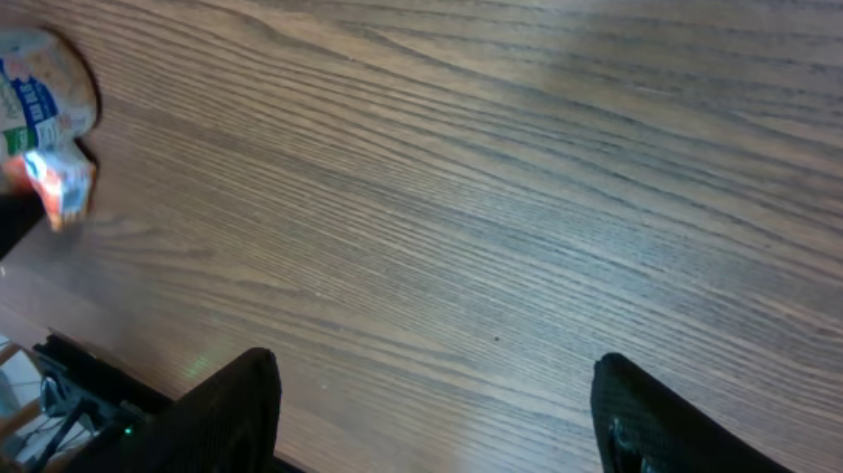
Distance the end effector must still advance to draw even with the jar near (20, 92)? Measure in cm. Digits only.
19.0
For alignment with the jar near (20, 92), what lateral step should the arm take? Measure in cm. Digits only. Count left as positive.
+22.4
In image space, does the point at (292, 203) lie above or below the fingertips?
above
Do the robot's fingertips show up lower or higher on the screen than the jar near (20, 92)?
lower
